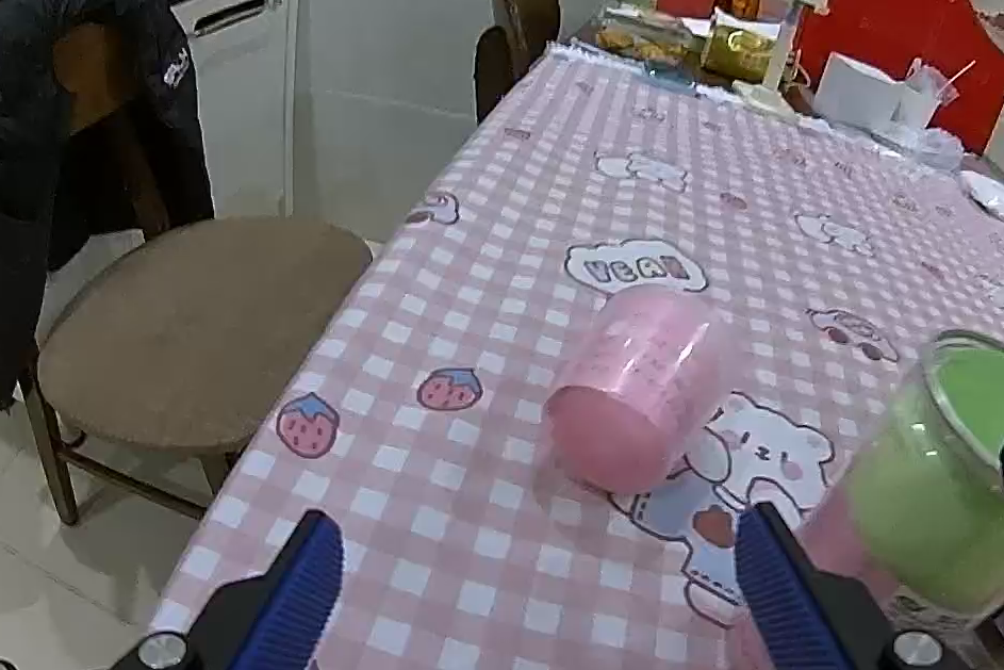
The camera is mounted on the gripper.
max dimension of the small pink cup @ (x=651, y=371)	3.5 in
the small pink cup @ (x=651, y=371) vs the dark jacket closest	the small pink cup
the small pink cup @ (x=651, y=371) grasp width	2.2 in
